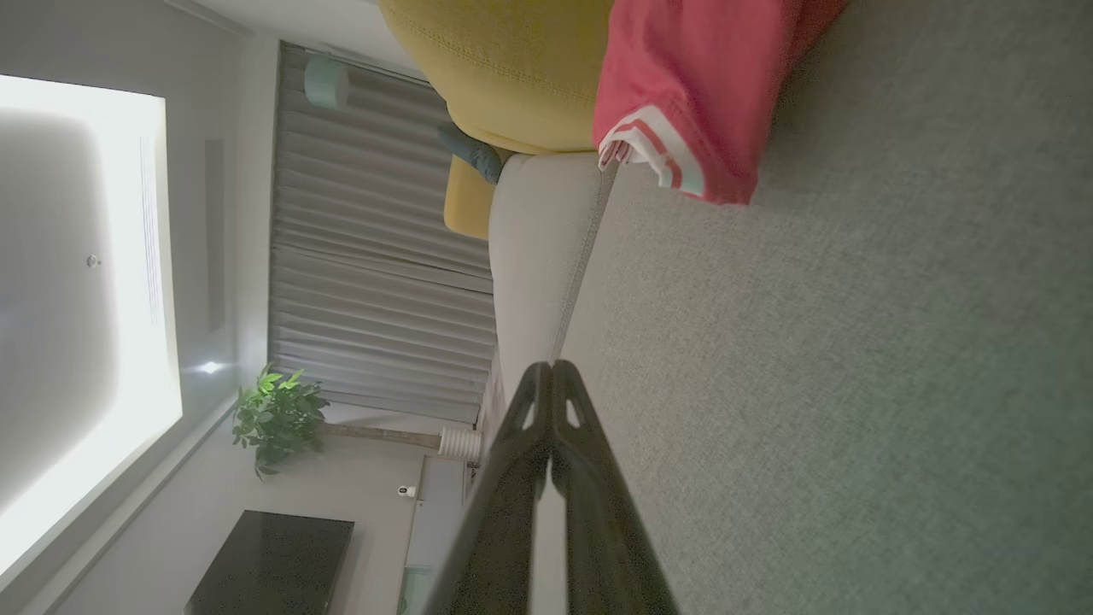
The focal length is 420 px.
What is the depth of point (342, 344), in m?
4.046
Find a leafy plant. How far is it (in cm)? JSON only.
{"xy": [278, 417], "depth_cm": 324.2}
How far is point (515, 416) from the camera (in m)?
0.085
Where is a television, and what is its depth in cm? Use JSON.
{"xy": [271, 575], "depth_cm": 242.8}
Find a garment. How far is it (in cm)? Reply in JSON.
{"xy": [704, 54], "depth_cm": 16.5}
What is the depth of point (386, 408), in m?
4.387
